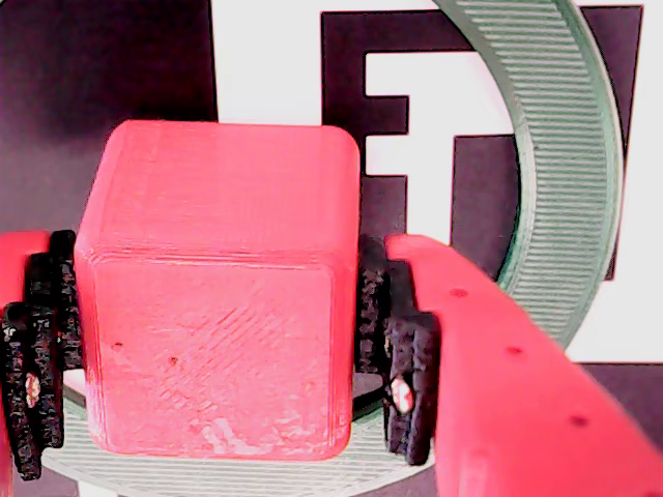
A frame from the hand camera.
Distance of the spot at pixel (x=580, y=76) from camera < 4 centimetres? Return a boolean.
false
camera to the spot at pixel (x=212, y=31) distance pls
6.1 centimetres
How much distance lies between the spot at pixel (x=212, y=31) and the spot at pixel (x=153, y=100), point to point?
0.9 centimetres
Say how far the spot at pixel (x=153, y=78) is from the spot at pixel (x=448, y=226).
3.2 centimetres
Distance from camera to the spot at pixel (x=102, y=96): does it exceed 10 centimetres? Return a boolean.
false
Check: the spot at pixel (x=153, y=100) nearer than 10 centimetres to camera? Return a boolean.
true
Estimate the camera's range to the spot at pixel (x=108, y=65).
6.3 centimetres
What depth does the camera see the spot at pixel (x=448, y=226) at?
7.0 centimetres
